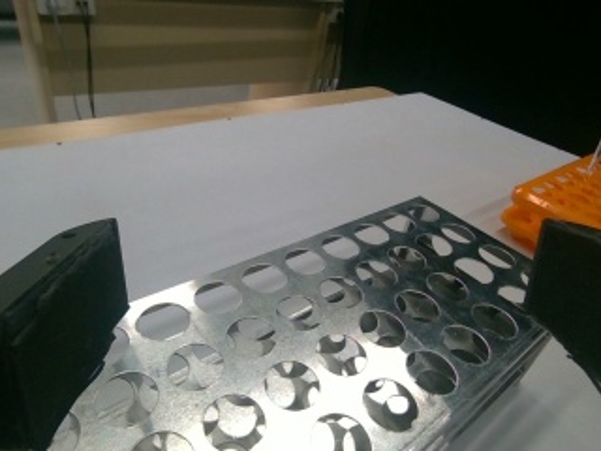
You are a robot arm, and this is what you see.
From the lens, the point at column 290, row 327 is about 6.2 inches away.
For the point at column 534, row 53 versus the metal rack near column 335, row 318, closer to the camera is the metal rack near column 335, row 318.
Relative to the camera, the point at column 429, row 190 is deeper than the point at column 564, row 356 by 6.4 inches.
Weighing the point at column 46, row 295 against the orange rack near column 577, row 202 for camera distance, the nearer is the point at column 46, row 295.
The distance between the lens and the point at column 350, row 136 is 20.8 inches.
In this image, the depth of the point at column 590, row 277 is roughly 3.1 inches.
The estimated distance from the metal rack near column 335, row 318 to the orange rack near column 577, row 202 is 11.5 inches.
